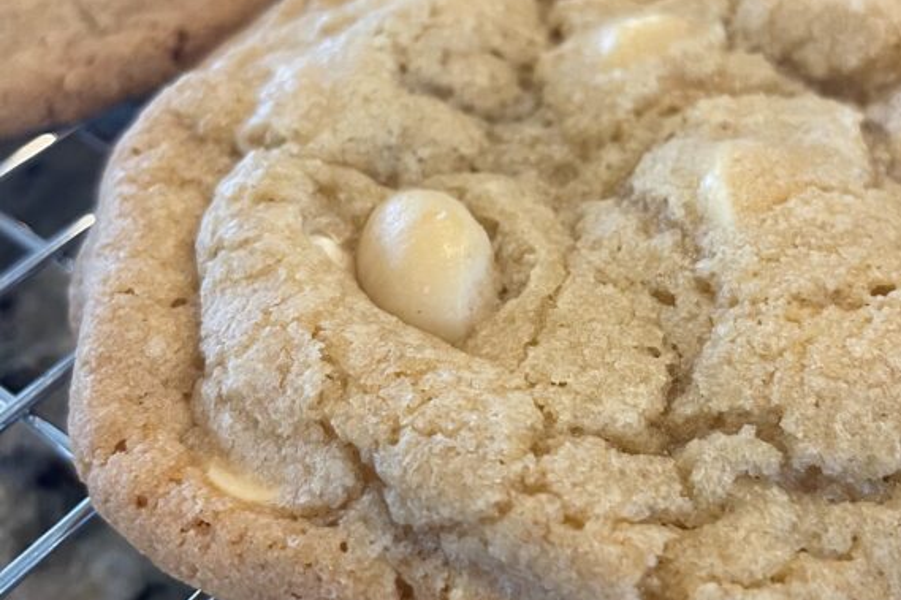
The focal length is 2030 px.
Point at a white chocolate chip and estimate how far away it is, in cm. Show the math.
Pixel: (426, 263)
Endpoints: (383, 200), (472, 326)
Size in the image = √((472 - 383)² + (326 - 200)²) = 154 px
Actual size ≈ 1.2 cm
Distance = focal length · actual size / size in the image = 2030 · 1.2 / 154 = 15.8 cm
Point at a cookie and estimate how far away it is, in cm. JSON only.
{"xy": [621, 303], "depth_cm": 15.8}
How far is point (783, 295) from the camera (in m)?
0.154
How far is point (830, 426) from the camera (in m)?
0.147
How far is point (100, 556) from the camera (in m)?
0.165
